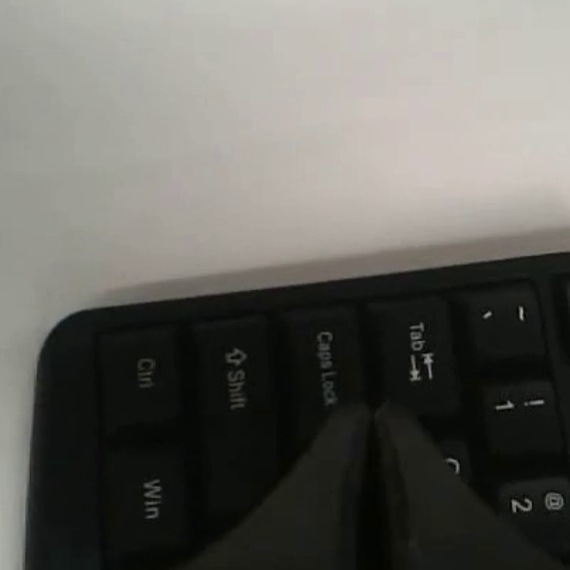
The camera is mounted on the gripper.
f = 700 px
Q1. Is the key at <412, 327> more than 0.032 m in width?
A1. No.

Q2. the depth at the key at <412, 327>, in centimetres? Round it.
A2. 15 cm.

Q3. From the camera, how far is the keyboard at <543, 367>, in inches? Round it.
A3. 6 in.

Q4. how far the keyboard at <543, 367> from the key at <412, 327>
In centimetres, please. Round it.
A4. 3 cm.

